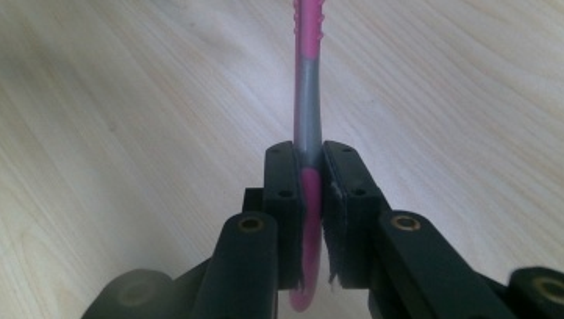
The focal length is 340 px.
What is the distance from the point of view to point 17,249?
0.204m

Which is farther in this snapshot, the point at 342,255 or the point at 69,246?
the point at 69,246

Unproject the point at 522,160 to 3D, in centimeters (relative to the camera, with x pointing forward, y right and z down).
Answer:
(18.8, 13.3, 0.0)

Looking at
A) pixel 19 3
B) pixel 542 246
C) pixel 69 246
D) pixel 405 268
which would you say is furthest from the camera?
pixel 19 3

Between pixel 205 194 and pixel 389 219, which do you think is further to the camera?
pixel 205 194

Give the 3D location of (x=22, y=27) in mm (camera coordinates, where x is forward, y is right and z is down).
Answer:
(238, -186, -95)

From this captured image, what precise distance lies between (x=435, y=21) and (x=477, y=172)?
0.318 feet

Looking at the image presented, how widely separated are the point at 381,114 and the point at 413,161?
3.2 centimetres

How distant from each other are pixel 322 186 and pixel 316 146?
0.036ft

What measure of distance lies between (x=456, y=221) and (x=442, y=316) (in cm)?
15.7

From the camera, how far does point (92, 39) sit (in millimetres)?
230

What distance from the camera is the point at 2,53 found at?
235 millimetres

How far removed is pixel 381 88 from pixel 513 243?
0.109 m

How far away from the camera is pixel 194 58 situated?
0.219 meters

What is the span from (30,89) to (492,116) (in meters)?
0.295

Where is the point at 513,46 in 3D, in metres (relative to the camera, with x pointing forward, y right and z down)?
(0.202, 0.139, -0.068)

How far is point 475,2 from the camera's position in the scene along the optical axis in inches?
8.26

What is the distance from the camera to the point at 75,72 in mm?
226

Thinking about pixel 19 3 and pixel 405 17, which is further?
pixel 19 3

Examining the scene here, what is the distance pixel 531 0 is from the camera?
0.207m

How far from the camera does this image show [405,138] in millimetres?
196

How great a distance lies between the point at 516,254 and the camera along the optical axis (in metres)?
0.179

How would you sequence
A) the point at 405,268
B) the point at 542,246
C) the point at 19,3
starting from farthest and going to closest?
1. the point at 19,3
2. the point at 542,246
3. the point at 405,268
